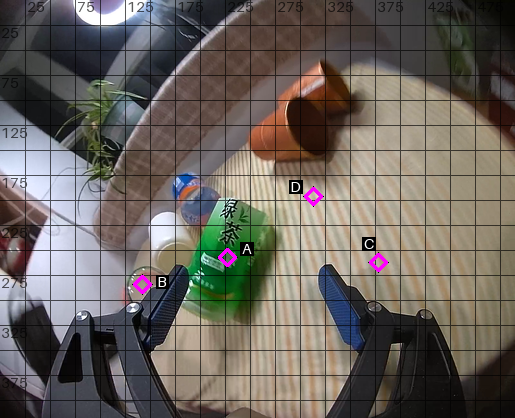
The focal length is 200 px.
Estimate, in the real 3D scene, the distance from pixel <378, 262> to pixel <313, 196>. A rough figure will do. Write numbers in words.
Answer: Nine centimetres
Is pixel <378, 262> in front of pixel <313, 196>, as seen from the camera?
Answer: Yep
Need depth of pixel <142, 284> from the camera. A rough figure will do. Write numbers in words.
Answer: Twenty-six centimetres
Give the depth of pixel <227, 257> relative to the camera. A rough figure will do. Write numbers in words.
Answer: Seventeen centimetres
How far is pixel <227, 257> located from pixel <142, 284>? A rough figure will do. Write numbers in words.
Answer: Nineteen centimetres
